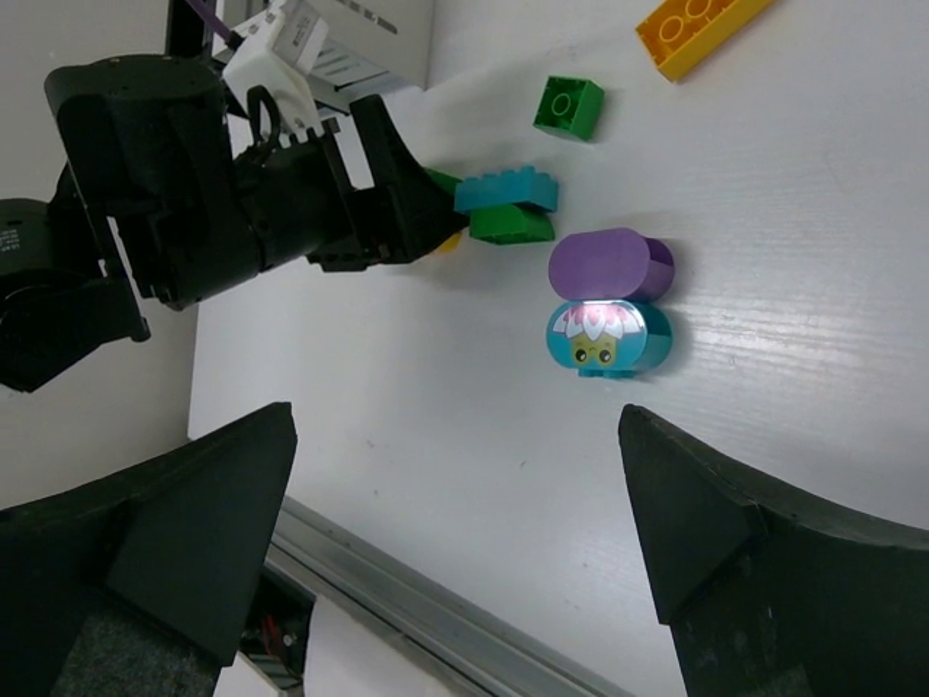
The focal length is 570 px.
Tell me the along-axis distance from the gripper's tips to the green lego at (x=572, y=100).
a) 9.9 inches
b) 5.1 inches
a

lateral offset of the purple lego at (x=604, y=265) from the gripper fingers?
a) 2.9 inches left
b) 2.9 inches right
b

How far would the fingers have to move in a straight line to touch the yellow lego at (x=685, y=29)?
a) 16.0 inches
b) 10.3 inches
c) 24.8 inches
b

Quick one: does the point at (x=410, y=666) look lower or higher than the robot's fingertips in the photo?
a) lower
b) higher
a

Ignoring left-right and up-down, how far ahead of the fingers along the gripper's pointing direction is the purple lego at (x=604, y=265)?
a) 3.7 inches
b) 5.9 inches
b

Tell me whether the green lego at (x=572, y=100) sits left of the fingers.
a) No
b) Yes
a

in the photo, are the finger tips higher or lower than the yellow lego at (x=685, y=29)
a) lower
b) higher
a

